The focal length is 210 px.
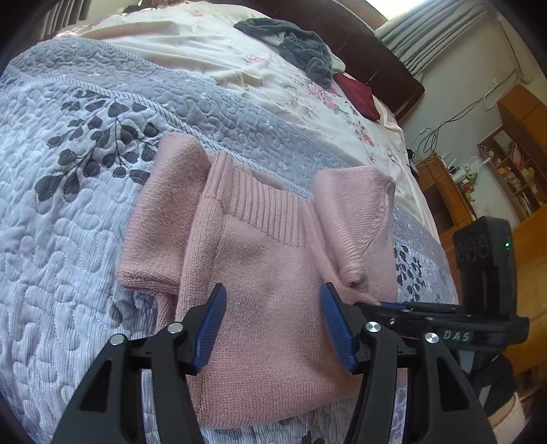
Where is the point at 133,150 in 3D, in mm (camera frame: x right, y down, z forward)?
(-150, -89, 175)

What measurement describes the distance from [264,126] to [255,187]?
0.16m

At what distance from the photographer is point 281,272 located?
0.20m

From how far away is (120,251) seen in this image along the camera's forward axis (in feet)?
0.44

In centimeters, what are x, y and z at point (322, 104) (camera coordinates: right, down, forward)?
(17.3, -45.5, 63.1)

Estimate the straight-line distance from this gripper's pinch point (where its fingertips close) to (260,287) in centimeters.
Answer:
5.5

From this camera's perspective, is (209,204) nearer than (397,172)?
Yes

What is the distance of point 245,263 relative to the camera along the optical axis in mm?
183

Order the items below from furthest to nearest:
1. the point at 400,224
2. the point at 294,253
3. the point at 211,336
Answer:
1. the point at 400,224
2. the point at 294,253
3. the point at 211,336

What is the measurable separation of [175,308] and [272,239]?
11.9 cm

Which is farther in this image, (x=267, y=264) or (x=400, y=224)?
(x=400, y=224)

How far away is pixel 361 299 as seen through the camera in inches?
6.65

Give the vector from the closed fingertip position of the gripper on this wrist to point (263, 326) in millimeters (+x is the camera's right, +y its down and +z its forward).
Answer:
(-8, 45, 36)

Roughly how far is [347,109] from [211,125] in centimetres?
71.9

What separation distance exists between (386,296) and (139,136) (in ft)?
1.04

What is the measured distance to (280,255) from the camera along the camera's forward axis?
21.4 cm

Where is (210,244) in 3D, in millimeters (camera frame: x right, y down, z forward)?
(-51, 9, 164)

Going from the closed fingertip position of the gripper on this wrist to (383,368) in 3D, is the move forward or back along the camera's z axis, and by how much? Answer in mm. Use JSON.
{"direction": "back", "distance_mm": 78}

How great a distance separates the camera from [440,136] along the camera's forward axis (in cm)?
150.9

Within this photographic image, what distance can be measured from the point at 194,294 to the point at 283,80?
655 mm

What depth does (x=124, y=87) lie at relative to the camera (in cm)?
18.2

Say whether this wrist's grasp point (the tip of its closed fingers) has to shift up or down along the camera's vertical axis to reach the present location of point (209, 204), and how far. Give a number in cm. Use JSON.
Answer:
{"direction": "up", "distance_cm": 6.0}

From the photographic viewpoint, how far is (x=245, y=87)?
38.7 cm

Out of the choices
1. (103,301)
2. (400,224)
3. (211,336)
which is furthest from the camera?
(400,224)

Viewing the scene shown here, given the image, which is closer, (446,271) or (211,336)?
(211,336)

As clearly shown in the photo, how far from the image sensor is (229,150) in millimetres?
277

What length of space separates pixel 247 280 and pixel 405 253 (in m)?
0.43
